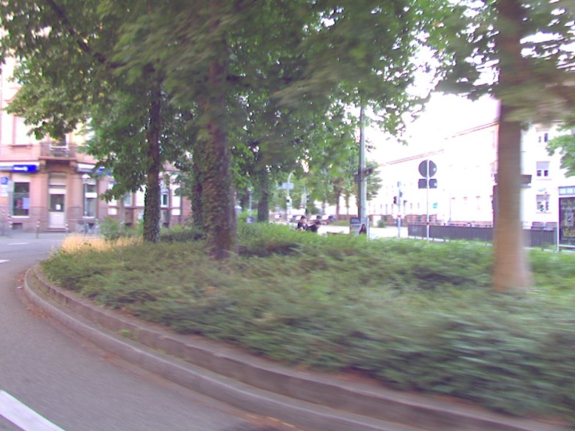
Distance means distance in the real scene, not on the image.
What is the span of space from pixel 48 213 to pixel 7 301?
2935 cm

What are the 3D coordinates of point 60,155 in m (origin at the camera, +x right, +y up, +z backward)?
(-14.11, 3.61, -37.32)

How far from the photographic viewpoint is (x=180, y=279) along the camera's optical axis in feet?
30.0

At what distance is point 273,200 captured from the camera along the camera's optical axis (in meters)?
30.8

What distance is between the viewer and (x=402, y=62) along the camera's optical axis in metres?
9.98

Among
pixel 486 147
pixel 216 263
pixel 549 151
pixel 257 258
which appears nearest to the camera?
pixel 216 263

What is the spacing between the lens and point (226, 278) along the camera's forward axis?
8.24m

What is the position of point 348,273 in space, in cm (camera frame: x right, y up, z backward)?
(86, -80, -873)

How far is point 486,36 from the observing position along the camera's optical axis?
517 cm

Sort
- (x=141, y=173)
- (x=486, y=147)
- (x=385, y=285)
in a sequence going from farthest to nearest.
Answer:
1. (x=486, y=147)
2. (x=141, y=173)
3. (x=385, y=285)

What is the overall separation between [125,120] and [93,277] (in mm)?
9923

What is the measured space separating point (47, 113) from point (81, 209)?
2481cm

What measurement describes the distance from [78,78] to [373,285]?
313 inches

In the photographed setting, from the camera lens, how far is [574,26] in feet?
17.7

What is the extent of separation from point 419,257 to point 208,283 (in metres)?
3.54

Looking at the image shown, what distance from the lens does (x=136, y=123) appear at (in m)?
18.1

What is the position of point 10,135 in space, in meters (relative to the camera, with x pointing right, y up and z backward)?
(-17.65, 4.97, -38.20)

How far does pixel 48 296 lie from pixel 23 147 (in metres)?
30.8

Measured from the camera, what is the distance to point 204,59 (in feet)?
23.5

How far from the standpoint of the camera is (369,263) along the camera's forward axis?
31.2ft

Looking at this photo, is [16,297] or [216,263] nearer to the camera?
[216,263]

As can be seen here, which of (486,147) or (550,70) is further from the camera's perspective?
(486,147)

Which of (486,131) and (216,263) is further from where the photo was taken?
(486,131)
